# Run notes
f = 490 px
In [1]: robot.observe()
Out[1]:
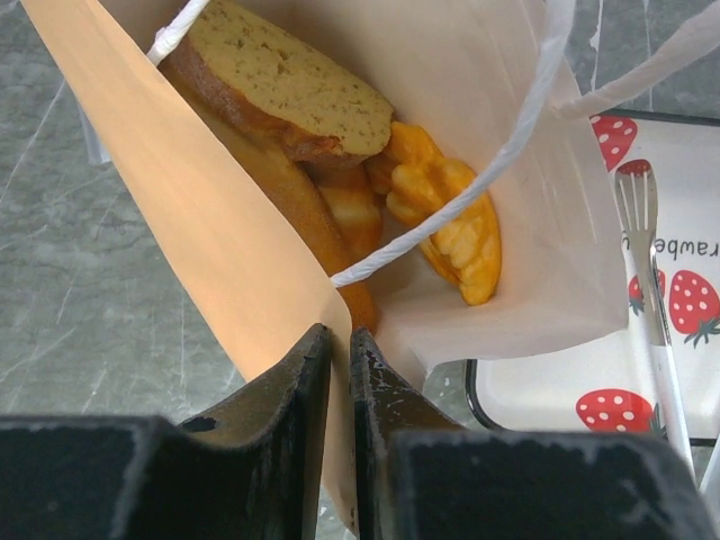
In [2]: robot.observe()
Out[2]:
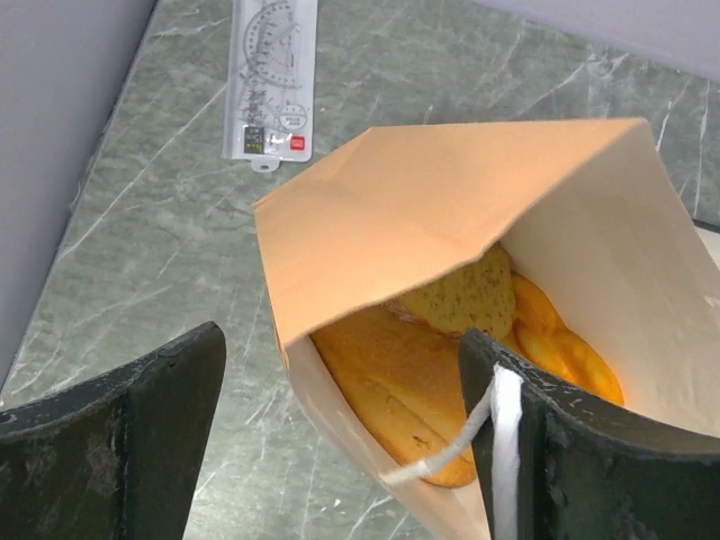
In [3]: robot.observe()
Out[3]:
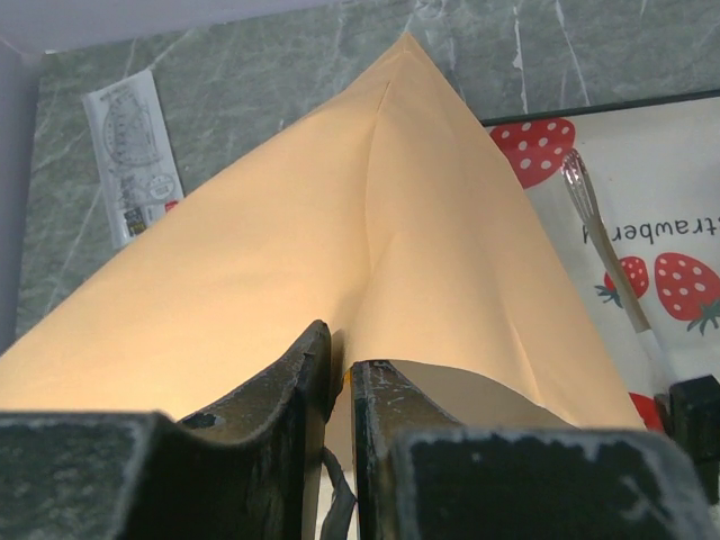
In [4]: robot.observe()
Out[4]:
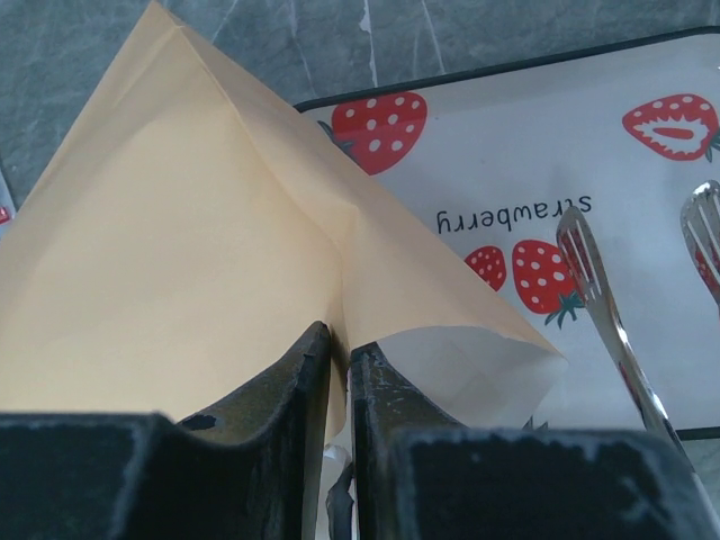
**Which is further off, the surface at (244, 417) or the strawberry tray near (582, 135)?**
The strawberry tray near (582, 135)

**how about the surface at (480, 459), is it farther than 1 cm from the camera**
Yes

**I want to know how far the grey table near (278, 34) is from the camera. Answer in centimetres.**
38.3 cm

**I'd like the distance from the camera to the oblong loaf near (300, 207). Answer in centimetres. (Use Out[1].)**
23.2 cm

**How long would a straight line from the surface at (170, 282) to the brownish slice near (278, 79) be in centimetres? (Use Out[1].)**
21.2 cm

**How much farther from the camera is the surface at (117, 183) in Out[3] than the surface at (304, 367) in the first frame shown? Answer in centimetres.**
38.2 cm

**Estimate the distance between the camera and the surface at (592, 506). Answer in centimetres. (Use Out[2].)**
6.1 cm

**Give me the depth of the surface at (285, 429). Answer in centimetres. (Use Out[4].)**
6.9 cm

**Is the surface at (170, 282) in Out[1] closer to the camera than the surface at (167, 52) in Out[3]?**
Yes

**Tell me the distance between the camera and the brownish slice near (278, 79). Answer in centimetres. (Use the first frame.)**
22.7 cm

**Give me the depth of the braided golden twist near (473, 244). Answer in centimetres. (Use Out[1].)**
23.3 cm

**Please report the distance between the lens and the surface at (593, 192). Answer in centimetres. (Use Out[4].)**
33.9 cm

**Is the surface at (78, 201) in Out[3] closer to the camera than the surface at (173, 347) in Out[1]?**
No

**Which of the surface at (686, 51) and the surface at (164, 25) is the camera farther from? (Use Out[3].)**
The surface at (164, 25)

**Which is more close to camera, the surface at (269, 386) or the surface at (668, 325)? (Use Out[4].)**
The surface at (269, 386)

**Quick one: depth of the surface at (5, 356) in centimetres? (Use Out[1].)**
37.2 cm

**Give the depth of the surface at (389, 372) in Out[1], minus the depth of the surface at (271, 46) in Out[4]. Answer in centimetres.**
-28.6 cm

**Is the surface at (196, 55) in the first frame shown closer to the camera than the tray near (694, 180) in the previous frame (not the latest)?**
Yes

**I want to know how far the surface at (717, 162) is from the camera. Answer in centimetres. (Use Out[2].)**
46.8 cm

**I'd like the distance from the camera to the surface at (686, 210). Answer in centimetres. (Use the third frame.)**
37.9 cm

